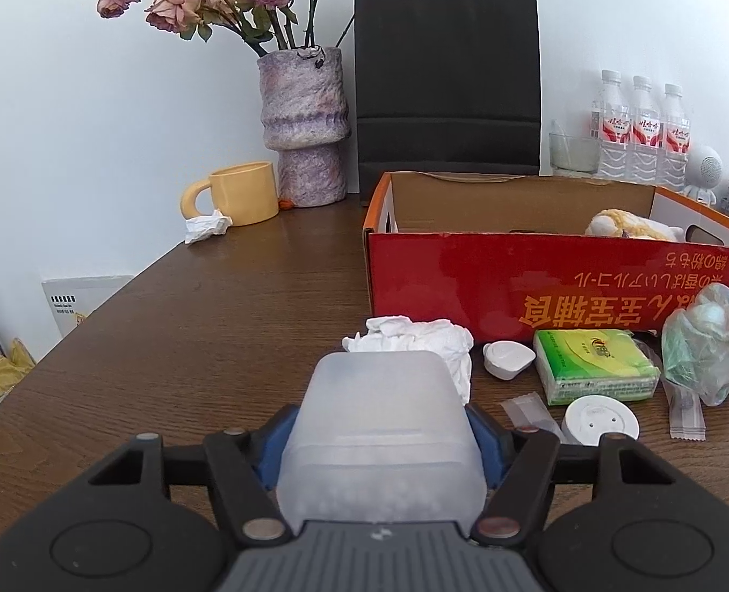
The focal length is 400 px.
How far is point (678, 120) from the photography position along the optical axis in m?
0.466

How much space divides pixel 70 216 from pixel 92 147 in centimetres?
20.8

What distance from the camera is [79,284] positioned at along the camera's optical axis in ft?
2.936

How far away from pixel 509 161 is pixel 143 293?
485 mm

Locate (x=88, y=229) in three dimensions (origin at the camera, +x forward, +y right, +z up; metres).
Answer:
(0.813, -0.685, 0.170)

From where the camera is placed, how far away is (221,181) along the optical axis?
0.517 m

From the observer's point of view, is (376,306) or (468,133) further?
(468,133)

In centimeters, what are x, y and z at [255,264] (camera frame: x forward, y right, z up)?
(40.7, -11.4, 3.3)

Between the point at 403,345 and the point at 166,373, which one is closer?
the point at 403,345

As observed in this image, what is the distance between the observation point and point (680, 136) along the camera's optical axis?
473 mm

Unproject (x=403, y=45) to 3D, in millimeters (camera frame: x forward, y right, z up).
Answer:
(468, 48, 342)

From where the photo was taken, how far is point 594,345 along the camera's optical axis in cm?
20.1

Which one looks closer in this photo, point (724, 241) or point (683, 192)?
point (724, 241)

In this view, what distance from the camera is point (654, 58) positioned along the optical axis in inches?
18.34

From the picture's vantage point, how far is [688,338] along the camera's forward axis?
0.173 m

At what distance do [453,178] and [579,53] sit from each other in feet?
1.281

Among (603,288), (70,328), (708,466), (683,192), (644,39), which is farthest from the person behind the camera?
(70,328)

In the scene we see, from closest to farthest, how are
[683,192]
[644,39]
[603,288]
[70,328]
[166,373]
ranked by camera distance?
[603,288] < [166,373] < [644,39] < [683,192] < [70,328]

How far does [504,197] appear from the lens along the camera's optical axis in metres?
0.409

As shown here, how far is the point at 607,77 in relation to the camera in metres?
0.486

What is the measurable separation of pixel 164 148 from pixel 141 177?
0.093 m

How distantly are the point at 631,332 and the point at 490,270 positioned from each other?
10.5cm

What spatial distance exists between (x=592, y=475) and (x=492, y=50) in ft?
1.756
